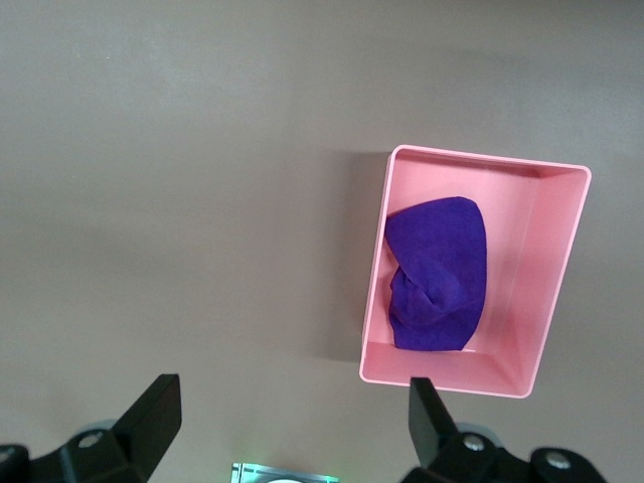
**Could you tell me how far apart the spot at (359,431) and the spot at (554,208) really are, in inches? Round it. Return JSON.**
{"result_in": 19}

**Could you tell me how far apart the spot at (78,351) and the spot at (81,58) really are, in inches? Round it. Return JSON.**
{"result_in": 18}

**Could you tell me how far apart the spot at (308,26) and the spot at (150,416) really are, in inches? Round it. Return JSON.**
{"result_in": 21}

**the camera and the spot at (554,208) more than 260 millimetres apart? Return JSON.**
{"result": true}

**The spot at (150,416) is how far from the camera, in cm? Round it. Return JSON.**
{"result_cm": 12}

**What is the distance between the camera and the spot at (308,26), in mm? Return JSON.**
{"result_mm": 520}

